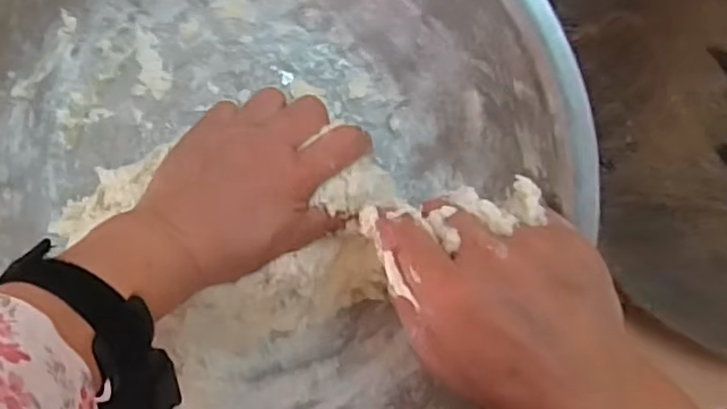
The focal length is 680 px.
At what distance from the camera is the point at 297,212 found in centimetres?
35.3

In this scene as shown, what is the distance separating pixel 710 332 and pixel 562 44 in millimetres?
185

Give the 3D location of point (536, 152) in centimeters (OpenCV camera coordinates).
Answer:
(7.6, -2.5, 32.9)

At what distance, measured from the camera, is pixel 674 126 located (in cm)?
37.4

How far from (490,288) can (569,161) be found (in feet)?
0.252

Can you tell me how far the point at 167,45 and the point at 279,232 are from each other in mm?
141

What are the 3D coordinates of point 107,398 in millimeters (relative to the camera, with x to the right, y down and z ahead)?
(-108, 81, 272)

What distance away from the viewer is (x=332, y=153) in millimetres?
352

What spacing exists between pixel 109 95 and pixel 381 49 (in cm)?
16.7

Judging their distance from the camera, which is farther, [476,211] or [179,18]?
[179,18]

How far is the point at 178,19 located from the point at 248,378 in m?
0.222

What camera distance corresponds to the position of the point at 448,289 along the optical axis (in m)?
0.274

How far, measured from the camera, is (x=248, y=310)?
36.6 cm

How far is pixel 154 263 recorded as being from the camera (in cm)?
30.4

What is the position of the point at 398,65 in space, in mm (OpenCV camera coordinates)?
(17, -80, 394)

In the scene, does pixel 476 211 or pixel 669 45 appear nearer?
pixel 476 211

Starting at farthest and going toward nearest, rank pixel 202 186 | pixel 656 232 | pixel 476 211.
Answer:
pixel 656 232, pixel 202 186, pixel 476 211

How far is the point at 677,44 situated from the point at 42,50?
34.1cm

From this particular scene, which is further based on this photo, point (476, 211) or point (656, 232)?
point (656, 232)

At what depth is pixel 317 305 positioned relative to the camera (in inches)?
14.93

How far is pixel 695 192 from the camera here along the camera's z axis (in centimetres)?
37.5

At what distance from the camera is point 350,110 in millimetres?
404

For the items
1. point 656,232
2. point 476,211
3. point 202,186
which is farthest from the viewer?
point 656,232
